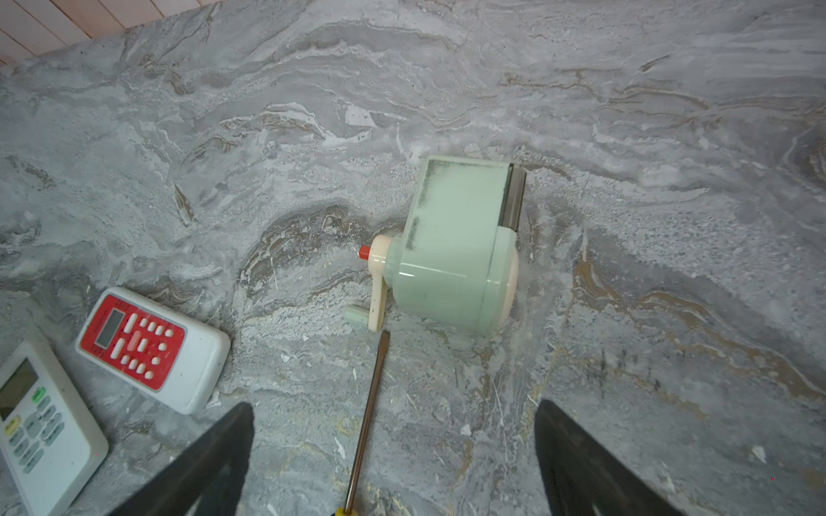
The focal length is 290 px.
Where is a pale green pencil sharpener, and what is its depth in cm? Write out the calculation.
Pixel: (448, 265)
Edges: (429, 317), (444, 156)
Size in pixels = √((444 - 429)² + (317 - 156)²) = 162 px
True size ≈ 8.7 cm
Distance = focal length · true size / size in pixels = 290 · 8.7 / 162 = 15.6 cm
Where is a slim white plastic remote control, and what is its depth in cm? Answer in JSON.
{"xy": [161, 350], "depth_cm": 21.6}
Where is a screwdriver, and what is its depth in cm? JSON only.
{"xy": [371, 402], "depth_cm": 18.2}
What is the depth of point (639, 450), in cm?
15.4
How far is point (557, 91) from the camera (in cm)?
23.0
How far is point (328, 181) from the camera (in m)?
0.250
